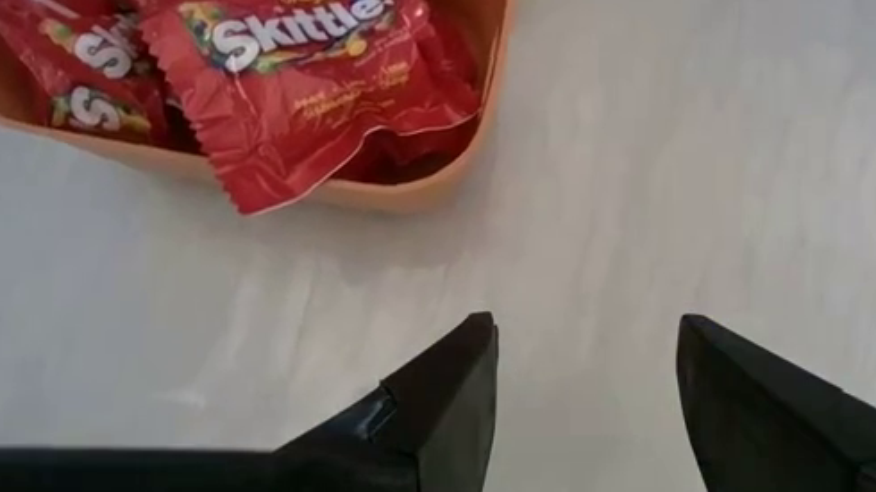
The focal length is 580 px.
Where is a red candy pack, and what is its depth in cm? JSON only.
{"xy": [283, 36], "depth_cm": 16.1}
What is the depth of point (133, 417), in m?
0.20
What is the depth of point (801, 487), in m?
0.06
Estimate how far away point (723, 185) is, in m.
0.24
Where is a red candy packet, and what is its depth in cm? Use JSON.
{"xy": [88, 67], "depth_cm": 16.4}
